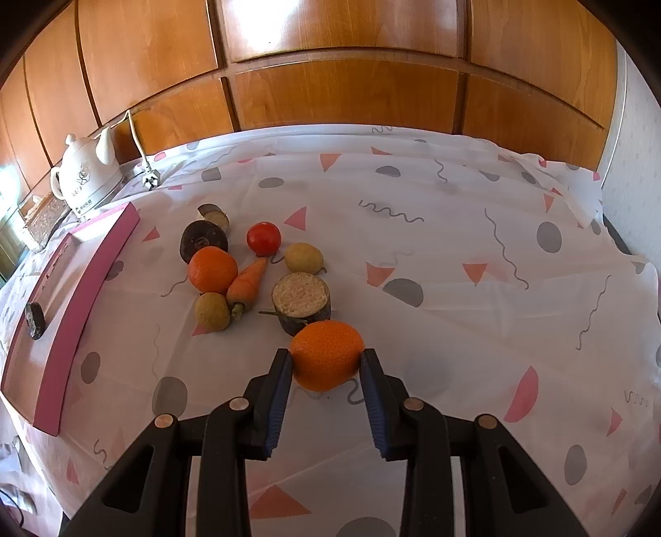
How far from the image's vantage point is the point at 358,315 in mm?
166

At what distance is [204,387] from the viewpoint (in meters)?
0.14

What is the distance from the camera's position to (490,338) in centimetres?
14.3

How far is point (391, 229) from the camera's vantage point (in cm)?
22.0

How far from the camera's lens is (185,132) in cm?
37.2

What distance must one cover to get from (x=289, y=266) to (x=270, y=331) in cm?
5.2

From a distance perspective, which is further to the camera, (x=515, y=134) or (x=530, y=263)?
(x=515, y=134)

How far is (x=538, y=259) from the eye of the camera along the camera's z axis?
0.544ft

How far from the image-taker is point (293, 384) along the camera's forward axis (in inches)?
5.53

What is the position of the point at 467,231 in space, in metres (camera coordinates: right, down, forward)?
(0.133, -0.053, 0.207)

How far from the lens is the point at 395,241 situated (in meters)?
0.21

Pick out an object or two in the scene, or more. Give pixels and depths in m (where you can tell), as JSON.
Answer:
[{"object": "orange", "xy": [326, 359], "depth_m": 0.115}, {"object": "dark fruit", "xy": [35, 320]}, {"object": "box", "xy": [103, 264]}, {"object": "carrot", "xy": [247, 284], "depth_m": 0.170}, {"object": "tomato", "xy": [263, 237], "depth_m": 0.200}]

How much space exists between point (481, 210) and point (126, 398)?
0.34 meters

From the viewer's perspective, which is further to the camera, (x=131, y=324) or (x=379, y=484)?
(x=131, y=324)

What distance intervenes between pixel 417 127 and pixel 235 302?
0.39 metres

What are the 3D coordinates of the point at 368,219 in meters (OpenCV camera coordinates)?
(0.041, -0.065, 0.230)

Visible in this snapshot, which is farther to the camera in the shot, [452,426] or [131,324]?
[131,324]

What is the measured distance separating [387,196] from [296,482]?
0.26 meters
